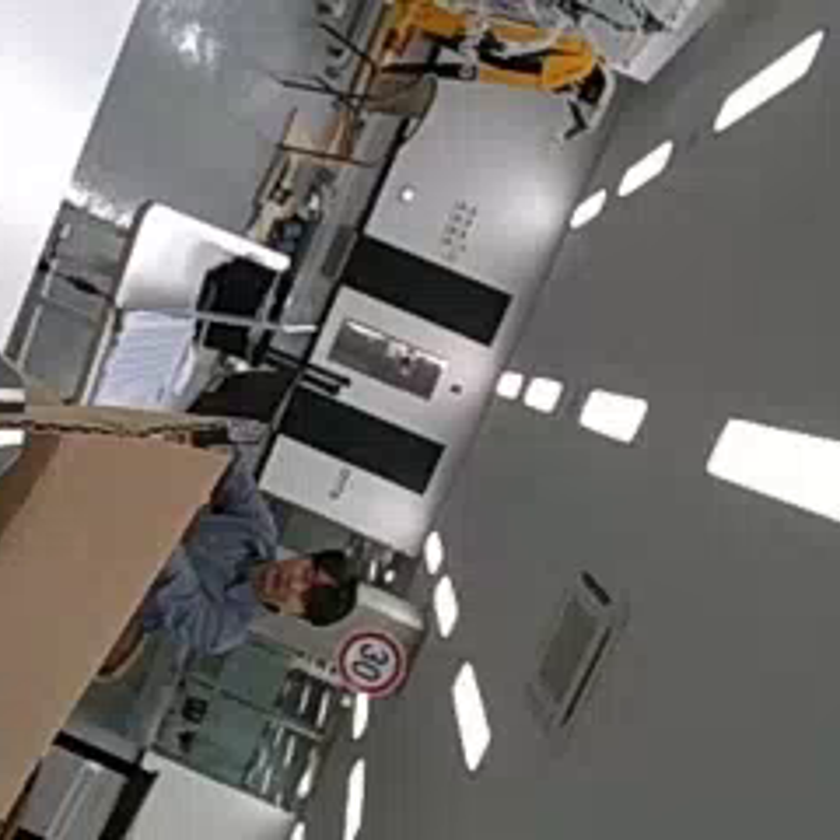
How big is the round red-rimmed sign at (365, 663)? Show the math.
True size ~ 43.1 cm
Opposite edges: (337, 663), (404, 663)
Size in pixels = 404 - 337 = 67 px
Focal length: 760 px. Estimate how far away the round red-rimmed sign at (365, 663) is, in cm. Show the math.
Distance = focal length * true size / size in pixels = 760 * 43.1 / 67 = 488.9 cm
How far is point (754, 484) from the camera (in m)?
3.10
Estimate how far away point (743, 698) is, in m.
2.66
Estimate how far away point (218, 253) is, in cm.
144.8
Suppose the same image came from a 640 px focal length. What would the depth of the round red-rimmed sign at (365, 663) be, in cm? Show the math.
Distance = focal length * true size / size in pixels = 640 * 43.1 / 67 = 411.7 cm
